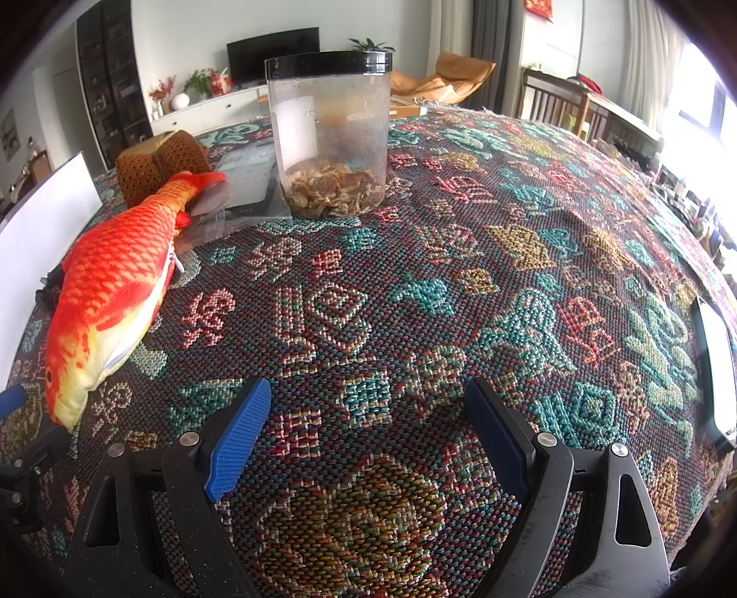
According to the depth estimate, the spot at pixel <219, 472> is 60 mm from the camera.
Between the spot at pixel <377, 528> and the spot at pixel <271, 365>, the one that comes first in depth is the spot at pixel <377, 528>.
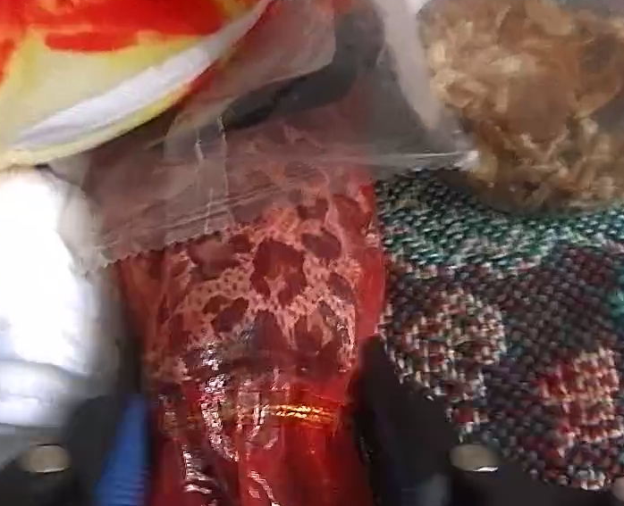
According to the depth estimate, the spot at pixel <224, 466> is 90 mm from the camera.
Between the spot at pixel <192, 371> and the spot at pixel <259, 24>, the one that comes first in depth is the spot at pixel <192, 371>.
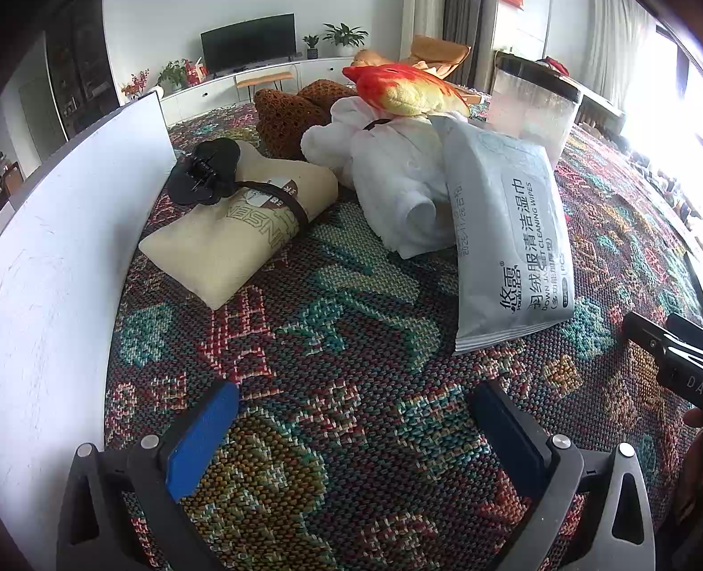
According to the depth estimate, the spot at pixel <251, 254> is 125 mm from the camera.
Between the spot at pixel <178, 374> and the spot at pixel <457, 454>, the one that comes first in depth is the spot at pixel <457, 454>.
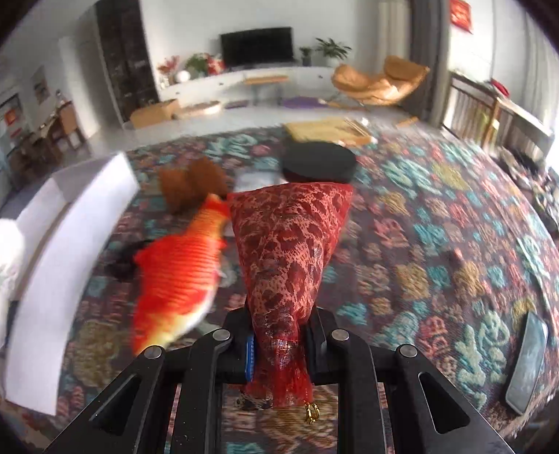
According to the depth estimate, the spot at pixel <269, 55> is 2137 mm from the camera.
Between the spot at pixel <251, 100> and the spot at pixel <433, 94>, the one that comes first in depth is the spot at pixel <433, 94>.
